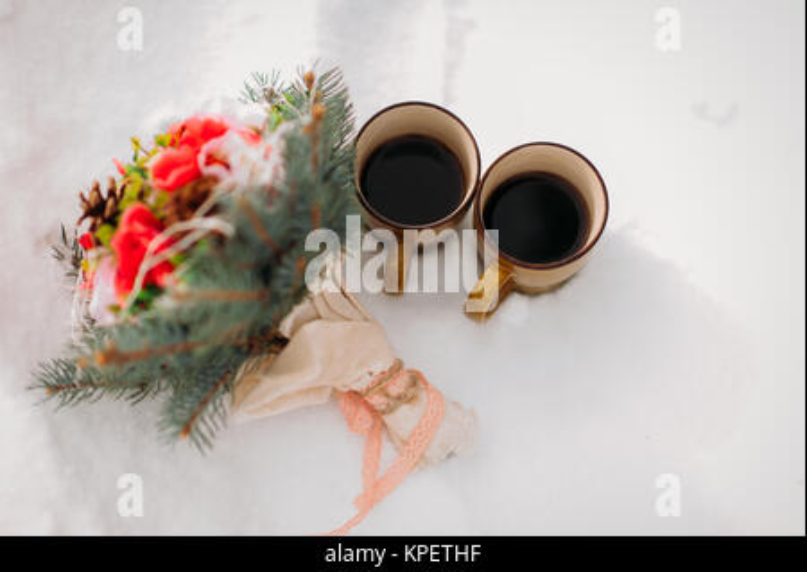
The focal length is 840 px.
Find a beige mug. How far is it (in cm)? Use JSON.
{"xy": [420, 128], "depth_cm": 65.8}
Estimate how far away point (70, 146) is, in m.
0.726
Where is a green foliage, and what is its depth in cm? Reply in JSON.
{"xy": [225, 278], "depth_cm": 49.0}
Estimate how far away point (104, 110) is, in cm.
73.4
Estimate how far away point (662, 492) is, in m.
0.696
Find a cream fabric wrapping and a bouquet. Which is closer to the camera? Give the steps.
Cream fabric wrapping: at (339, 368), depth ~ 62.9 cm
Bouquet: at (239, 286), depth ~ 49.5 cm
Compare the depths: 49.5 < 62.9
Answer: bouquet
